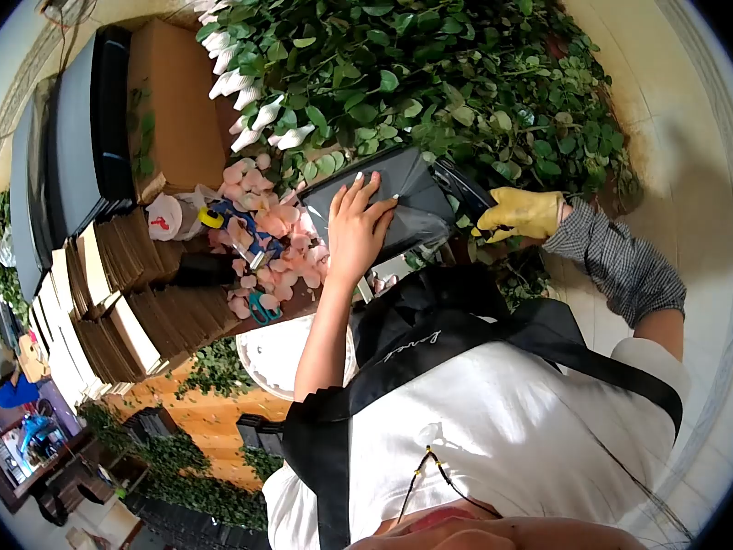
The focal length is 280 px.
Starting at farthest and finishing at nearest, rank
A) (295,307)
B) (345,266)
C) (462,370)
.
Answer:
(295,307), (345,266), (462,370)

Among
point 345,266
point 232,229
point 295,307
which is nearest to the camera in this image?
point 345,266

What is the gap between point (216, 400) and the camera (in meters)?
1.739

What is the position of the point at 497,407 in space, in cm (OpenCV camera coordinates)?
(10.2, 10.2, 18.4)

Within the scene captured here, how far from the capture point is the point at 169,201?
0.442 meters

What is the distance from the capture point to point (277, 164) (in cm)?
58.9

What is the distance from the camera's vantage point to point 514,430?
0.163 metres

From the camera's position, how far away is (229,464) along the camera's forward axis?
1.846m

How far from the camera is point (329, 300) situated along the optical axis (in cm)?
41.7

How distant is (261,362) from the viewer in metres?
1.203

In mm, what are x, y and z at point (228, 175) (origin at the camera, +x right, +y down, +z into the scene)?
(-320, -233, 573)

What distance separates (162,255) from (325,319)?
1.260 ft

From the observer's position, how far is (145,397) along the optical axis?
1.734 m

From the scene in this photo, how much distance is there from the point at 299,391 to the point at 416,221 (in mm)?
333

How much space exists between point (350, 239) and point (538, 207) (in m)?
0.265

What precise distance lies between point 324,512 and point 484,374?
0.603 feet

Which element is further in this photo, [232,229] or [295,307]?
[295,307]

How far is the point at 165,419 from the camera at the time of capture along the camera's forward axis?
5.390 feet

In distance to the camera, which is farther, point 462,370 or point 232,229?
point 232,229

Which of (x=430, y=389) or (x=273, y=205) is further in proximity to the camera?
(x=273, y=205)

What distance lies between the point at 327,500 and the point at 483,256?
0.506 metres

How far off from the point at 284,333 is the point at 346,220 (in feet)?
2.943

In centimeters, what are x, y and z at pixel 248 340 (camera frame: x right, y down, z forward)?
(-55.1, 30.9, 121.7)
